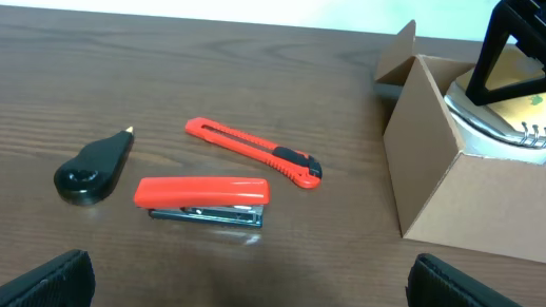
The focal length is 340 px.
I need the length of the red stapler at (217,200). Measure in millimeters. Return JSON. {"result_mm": 100}
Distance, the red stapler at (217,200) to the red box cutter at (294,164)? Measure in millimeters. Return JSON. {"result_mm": 95}
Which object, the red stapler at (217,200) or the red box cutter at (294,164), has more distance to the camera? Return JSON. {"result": "red box cutter"}
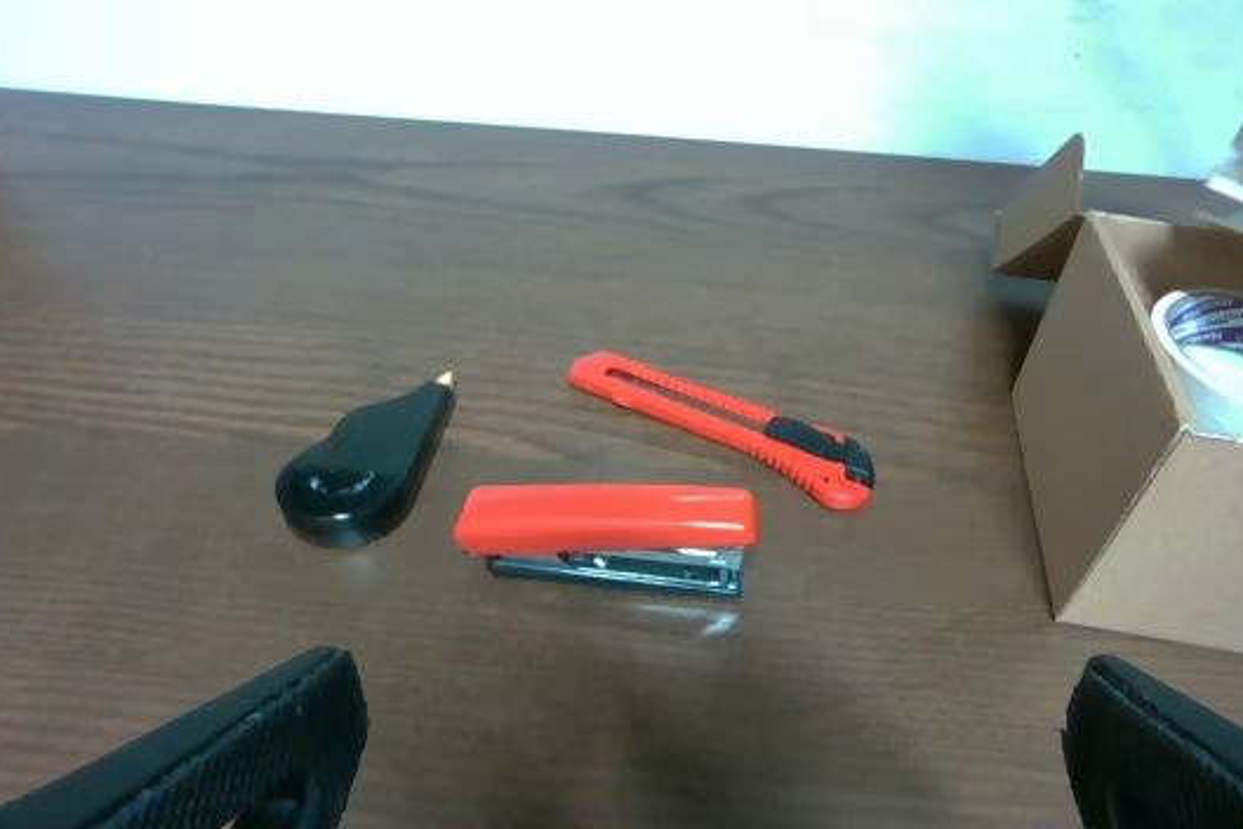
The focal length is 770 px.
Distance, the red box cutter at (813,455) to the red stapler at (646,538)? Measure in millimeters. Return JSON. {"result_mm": 94}
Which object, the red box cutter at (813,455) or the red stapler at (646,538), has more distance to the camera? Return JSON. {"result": "red box cutter"}
